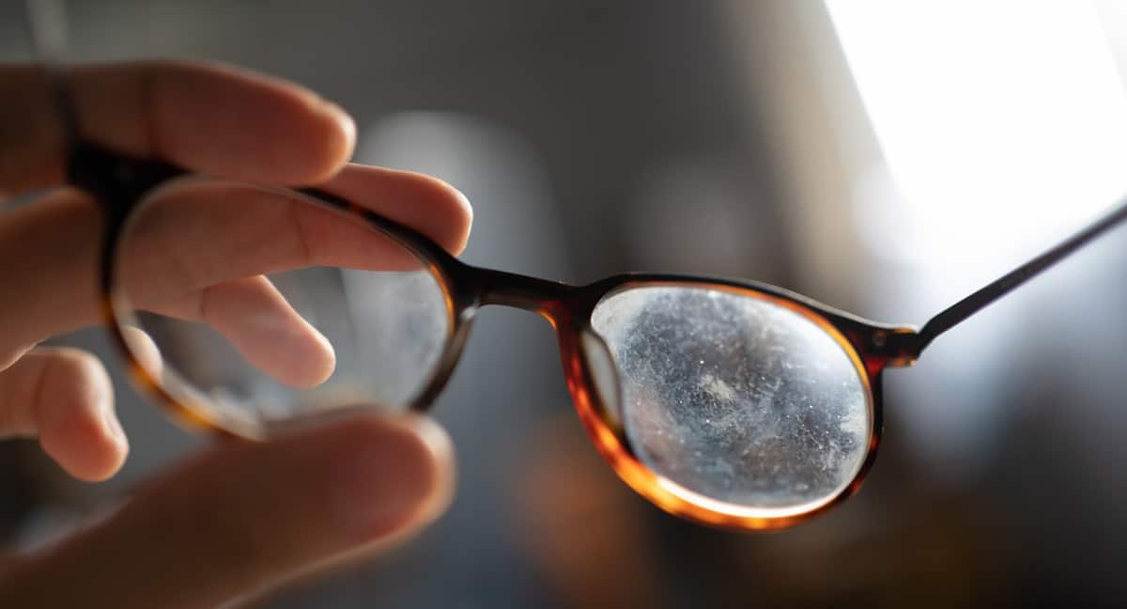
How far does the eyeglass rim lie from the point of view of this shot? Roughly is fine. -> 14 cm
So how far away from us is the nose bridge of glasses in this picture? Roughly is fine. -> 14 cm
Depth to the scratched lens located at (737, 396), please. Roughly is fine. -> 14 cm
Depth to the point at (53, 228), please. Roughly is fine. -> 13 cm
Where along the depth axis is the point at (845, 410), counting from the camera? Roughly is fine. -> 14 cm
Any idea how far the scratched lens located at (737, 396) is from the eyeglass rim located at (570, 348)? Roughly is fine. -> 3 cm
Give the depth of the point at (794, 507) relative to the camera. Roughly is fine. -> 13 cm
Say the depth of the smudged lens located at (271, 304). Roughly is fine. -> 14 cm
